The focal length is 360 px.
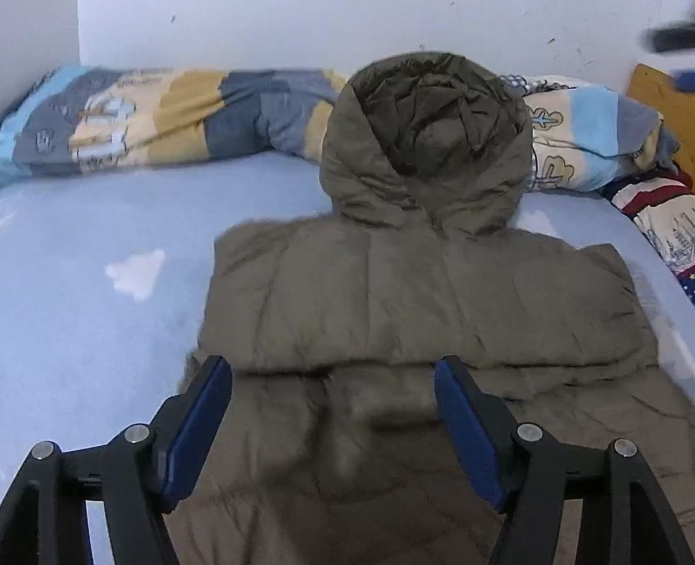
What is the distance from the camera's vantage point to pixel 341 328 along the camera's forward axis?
9.34 inches

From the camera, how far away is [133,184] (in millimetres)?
489

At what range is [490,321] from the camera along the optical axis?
0.242 metres

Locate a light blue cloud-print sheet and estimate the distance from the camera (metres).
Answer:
(48, 297), 0.298 metres

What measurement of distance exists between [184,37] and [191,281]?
2.770 feet

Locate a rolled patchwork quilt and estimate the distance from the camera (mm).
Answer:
(152, 124), 492 mm

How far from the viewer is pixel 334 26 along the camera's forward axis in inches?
30.68

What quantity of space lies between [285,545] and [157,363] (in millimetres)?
189

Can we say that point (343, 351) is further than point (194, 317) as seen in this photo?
No

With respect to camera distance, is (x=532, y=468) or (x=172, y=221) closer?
(x=532, y=468)

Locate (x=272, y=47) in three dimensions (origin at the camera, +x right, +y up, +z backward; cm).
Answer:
(-20.2, 64.7, -80.6)

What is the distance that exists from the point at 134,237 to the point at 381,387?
362 mm

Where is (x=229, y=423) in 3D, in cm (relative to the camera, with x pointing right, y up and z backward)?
(-7.5, -9.1, -20.5)

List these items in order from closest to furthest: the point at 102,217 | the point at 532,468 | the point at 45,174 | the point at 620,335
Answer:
1. the point at 532,468
2. the point at 620,335
3. the point at 102,217
4. the point at 45,174

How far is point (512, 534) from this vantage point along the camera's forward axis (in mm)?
49

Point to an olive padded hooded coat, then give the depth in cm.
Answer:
(423, 319), 23.6 cm

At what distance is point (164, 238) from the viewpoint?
400 mm

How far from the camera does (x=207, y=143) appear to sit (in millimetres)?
524

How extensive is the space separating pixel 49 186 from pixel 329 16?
801mm

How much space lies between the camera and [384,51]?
835mm
